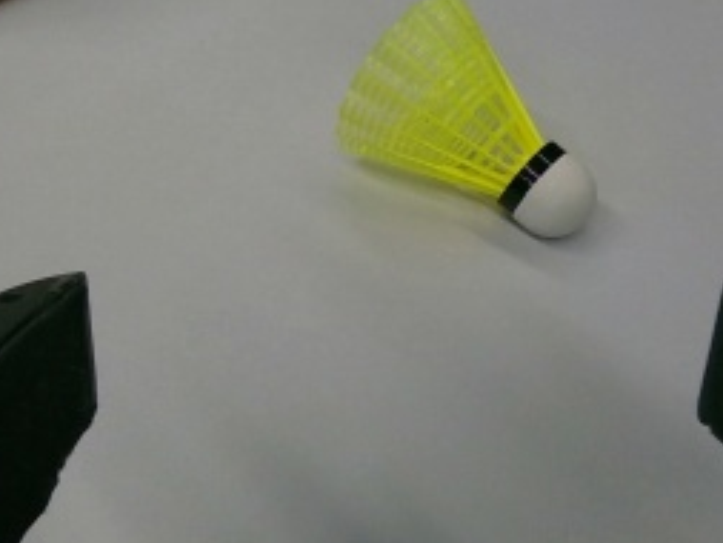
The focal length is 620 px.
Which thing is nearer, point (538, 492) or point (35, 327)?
point (35, 327)

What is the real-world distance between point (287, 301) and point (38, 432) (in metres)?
0.122

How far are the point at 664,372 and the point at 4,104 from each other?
281 millimetres

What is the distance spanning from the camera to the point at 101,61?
0.285 m

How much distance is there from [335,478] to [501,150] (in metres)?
0.111

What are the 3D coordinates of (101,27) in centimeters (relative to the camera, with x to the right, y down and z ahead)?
(-13.3, -12.5, 30.6)

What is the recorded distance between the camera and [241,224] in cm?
21.4

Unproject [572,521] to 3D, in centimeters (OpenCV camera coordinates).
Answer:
(4.9, 5.8, 14.7)

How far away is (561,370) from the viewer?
0.171m

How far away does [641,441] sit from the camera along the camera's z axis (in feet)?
0.518

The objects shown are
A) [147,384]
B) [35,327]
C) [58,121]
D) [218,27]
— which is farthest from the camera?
[218,27]

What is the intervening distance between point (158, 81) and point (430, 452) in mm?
204

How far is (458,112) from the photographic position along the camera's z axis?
0.635 ft

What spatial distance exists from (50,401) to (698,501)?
5.59 inches

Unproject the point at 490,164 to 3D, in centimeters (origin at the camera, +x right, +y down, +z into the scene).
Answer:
(4.1, -3.4, 19.8)

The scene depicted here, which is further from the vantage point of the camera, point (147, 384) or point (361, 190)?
point (361, 190)

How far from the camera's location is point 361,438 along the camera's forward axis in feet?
0.536

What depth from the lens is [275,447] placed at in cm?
16.3

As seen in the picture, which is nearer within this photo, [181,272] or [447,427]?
[447,427]

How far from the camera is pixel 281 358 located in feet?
0.588

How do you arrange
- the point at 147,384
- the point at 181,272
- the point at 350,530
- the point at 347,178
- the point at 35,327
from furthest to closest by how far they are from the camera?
the point at 347,178 > the point at 181,272 > the point at 147,384 > the point at 350,530 > the point at 35,327

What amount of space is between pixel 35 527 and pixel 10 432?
109 mm

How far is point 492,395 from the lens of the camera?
0.168m
